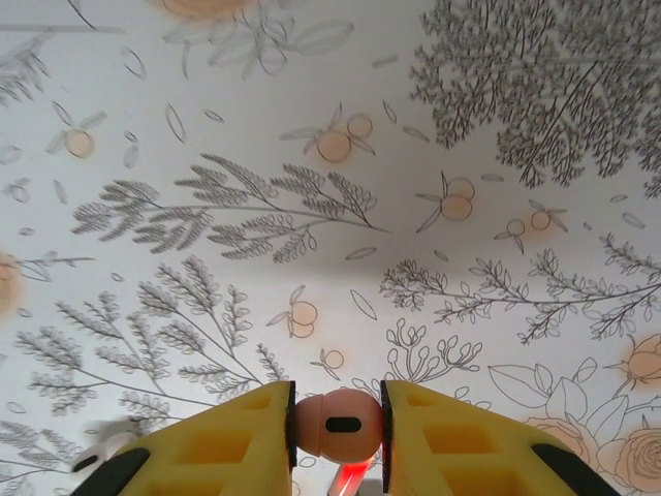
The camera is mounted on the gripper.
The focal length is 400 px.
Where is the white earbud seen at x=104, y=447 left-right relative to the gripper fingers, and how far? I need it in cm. That's 8.4 centimetres left.
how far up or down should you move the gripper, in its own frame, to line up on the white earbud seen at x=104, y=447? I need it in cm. Go 5.5 centimetres down.
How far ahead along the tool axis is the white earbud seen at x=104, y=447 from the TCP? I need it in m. Estimated 0.031 metres.
